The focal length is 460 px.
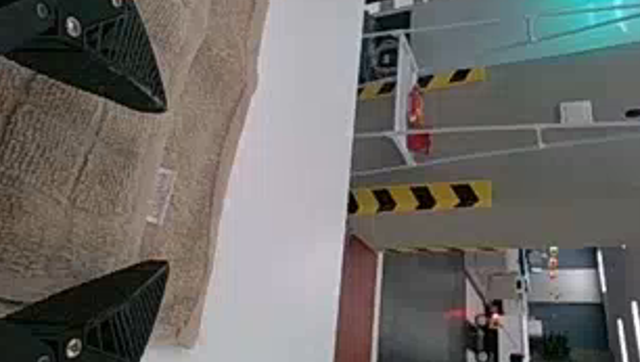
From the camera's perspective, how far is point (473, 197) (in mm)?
2004

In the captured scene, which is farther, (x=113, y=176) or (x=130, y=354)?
(x=113, y=176)

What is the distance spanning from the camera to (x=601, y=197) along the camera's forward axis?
183.7 cm

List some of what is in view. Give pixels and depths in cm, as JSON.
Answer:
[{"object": "small pale label", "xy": [160, 197], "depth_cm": 21.7}]

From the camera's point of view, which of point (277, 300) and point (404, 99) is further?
point (404, 99)

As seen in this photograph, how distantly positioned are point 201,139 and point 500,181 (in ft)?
6.270

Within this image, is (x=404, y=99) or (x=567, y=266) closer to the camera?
(x=404, y=99)

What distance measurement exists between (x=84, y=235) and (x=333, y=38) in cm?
32.2

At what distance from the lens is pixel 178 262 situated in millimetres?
224

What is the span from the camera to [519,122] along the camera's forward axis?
2024 mm

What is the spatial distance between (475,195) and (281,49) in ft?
5.931

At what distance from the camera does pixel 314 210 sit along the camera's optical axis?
0.373m

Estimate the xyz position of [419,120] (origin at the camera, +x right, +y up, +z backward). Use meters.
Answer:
(0.443, 0.271, -2.019)

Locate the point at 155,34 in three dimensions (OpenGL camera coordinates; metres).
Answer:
(-0.079, 0.071, -0.221)

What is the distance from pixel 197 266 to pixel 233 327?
2.29 inches

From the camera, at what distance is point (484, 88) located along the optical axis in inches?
85.64

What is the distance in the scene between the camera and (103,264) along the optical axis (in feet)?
0.619

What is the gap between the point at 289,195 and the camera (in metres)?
0.341
